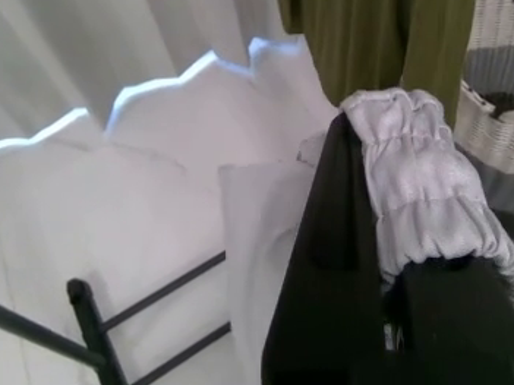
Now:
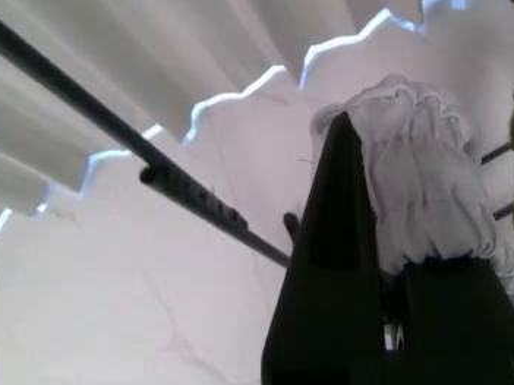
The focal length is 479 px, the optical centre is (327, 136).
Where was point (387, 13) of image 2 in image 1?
[212, 56]
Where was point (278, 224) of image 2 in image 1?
[61, 295]
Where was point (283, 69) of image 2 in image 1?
[86, 113]
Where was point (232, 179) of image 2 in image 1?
[4, 243]
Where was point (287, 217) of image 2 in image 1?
[73, 285]
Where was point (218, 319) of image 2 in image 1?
out of view
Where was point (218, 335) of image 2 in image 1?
out of view
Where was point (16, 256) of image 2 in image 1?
out of view
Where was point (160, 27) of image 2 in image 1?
out of view
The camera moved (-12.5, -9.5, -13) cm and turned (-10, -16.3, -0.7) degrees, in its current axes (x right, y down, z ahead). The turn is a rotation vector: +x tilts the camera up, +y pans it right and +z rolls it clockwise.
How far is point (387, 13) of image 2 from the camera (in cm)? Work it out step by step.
Match in image 1: (212, 56)
Lens distortion: small
Without the rotation = (212, 56) rotated by (10, 16.3, 0.7) degrees = (350, -31)
Shift in y = -31 - 13 = -44 px
Pixels from centre = -31 - 136 = -167 px
Depth = (focal length × move down - pixels from centre × move ahead) / shift = (479 × (-9.5) - (-167) × (-13)) / (-44) = (-4550.5 - 2171) / (-44) = -6721.5 / (-44) = 152.8 cm
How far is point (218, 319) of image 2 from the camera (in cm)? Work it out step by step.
Match in image 1: out of view, so can't triangulate
Depth by eye ≈ 122.9 cm
